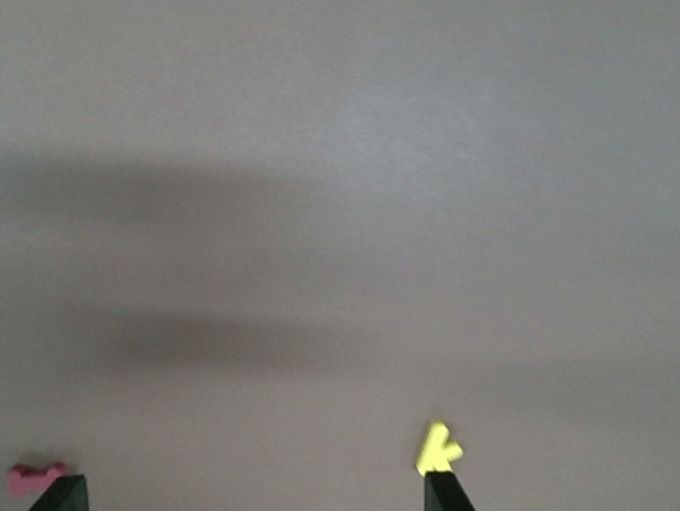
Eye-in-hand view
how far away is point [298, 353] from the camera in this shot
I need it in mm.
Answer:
315 millimeters from the camera.
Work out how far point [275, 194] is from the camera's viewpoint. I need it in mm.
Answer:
Its depth is about 300 millimeters.
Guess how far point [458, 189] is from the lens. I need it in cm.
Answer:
The camera is 31.0 centimeters from point [458, 189].
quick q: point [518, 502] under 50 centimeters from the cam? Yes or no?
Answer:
yes
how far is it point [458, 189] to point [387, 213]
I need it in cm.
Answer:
Somewhere around 3.9 centimeters.
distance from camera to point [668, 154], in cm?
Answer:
31.9 centimeters.
